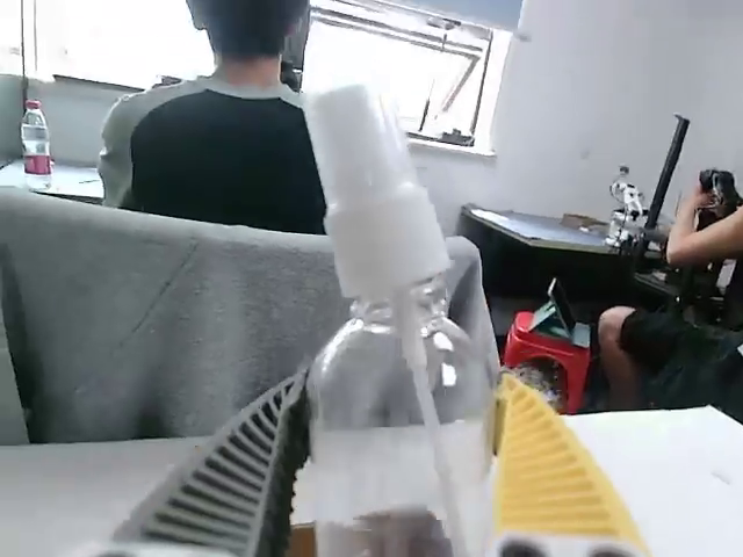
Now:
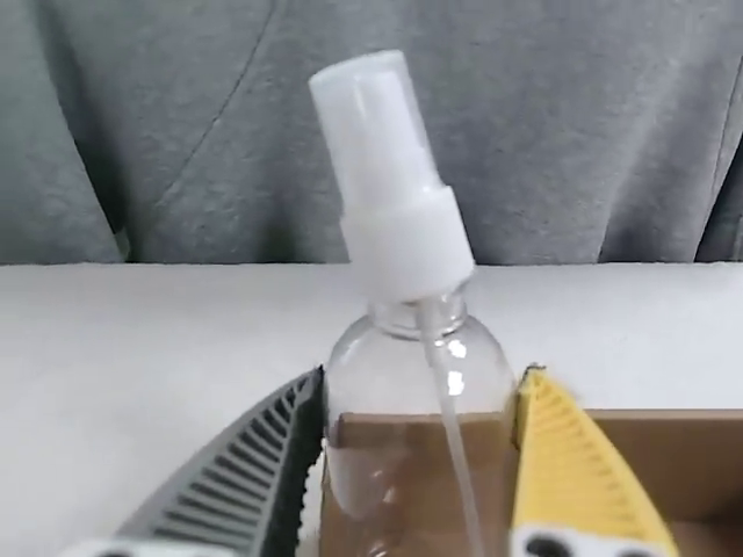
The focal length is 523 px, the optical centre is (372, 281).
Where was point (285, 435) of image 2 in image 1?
on the gripper
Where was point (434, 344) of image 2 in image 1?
moved
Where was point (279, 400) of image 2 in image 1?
on the gripper
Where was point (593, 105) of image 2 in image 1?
hidden
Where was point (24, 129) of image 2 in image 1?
out of view
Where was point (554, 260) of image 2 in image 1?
hidden
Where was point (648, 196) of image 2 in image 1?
hidden
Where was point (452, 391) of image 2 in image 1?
moved
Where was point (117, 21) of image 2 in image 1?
[58, 291]
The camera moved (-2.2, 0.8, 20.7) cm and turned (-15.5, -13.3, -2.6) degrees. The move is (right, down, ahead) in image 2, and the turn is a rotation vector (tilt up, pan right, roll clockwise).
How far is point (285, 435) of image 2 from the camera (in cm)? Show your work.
Same point in image 1: it moves with the camera, so can't triangulate
Depth ≈ 10.2 cm
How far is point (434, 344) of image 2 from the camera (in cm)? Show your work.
Same point in image 1: it moved, so can't triangulate
Depth ≈ 10.4 cm
